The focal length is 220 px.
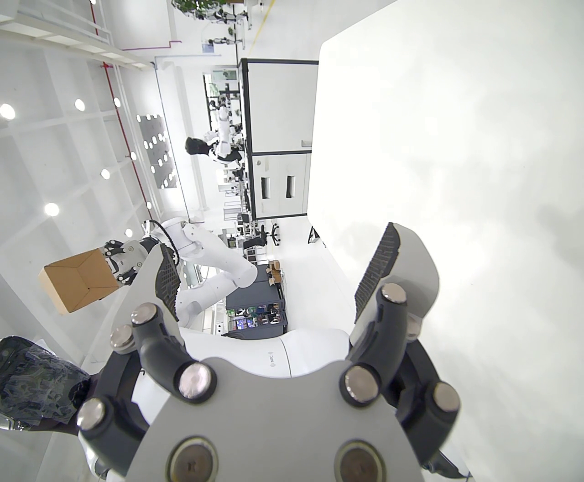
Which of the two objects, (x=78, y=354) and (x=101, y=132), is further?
(x=101, y=132)

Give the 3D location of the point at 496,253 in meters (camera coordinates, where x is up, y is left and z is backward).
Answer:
(-0.024, -0.245, -0.238)

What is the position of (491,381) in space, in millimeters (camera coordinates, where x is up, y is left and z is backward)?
(-186, -259, -248)

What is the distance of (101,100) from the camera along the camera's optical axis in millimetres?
5016

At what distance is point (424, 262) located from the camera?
87mm

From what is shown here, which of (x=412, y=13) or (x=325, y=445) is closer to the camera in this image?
(x=325, y=445)

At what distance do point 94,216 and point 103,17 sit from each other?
4810 mm

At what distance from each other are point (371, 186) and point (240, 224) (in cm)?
643.4

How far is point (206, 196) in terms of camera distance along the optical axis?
6.836 meters

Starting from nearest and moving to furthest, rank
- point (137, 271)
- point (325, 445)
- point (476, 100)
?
1. point (325, 445)
2. point (476, 100)
3. point (137, 271)

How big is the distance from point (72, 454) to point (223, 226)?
5.688m

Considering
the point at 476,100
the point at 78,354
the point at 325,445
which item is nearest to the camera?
the point at 325,445

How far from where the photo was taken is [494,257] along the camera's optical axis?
240 millimetres

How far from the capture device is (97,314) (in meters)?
4.367

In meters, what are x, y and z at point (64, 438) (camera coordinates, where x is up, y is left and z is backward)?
(-2.713, 2.898, -2.487)

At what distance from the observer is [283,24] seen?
9.959 ft

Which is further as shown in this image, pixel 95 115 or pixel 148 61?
pixel 148 61

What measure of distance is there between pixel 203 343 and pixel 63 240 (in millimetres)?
5100

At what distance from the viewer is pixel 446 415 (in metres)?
0.061

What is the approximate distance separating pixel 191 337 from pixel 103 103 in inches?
278.68

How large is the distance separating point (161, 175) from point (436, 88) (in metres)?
7.633

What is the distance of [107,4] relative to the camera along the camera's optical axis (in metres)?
4.644

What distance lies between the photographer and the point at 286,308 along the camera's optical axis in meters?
5.980
